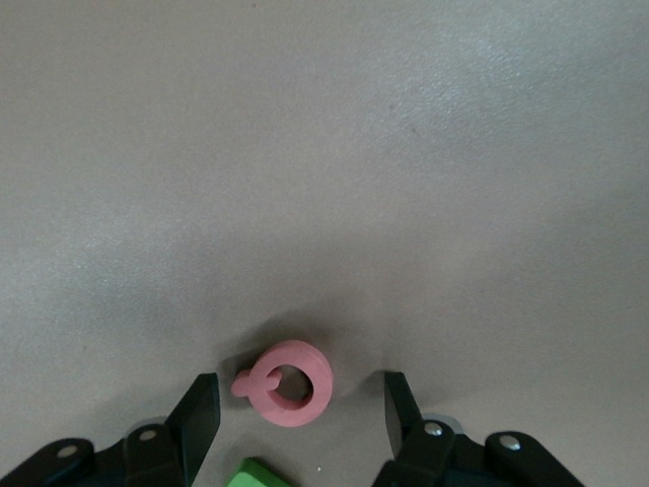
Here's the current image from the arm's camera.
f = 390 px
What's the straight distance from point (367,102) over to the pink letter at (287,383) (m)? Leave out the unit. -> 0.113
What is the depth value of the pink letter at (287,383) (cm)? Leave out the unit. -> 15.8
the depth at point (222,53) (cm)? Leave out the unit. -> 14.3
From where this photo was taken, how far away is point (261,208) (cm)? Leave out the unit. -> 15.0
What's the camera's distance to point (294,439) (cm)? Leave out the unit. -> 16.2
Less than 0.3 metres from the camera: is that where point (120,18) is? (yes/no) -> Yes
